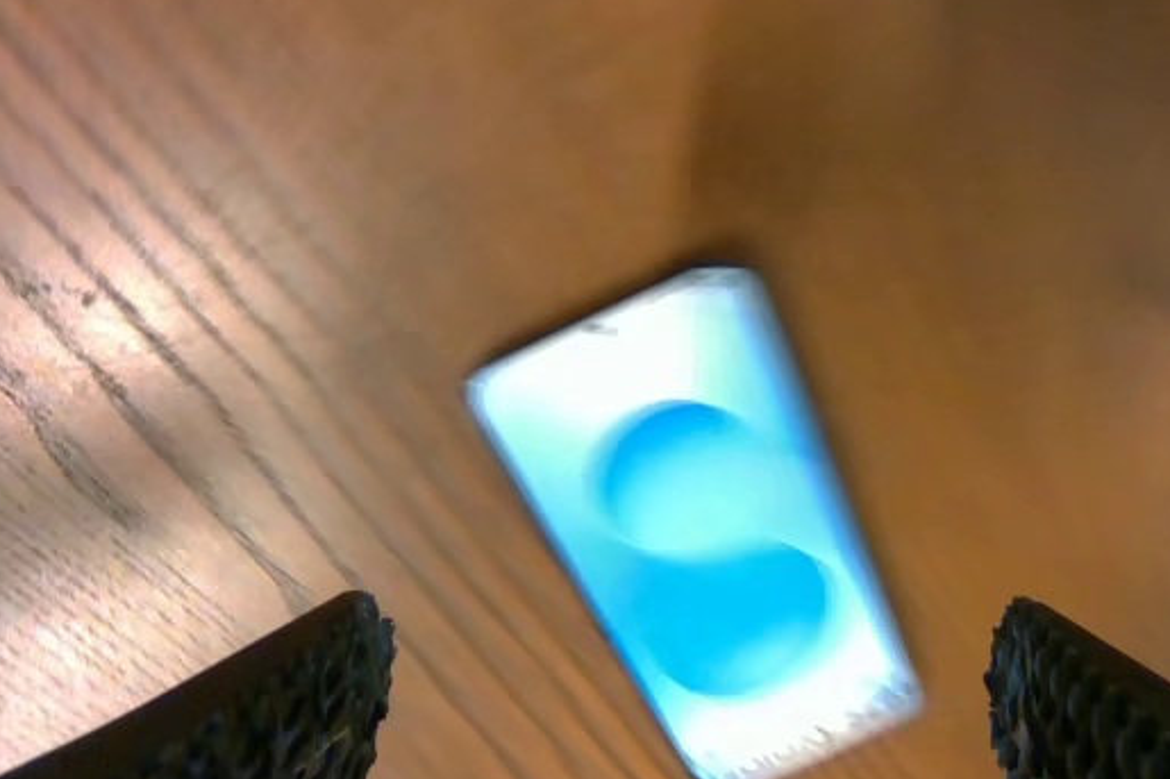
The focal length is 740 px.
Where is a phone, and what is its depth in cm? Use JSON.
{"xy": [648, 421], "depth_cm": 18.0}
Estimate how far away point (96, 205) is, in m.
0.151
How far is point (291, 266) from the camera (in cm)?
16.2
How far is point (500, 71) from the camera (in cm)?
15.7
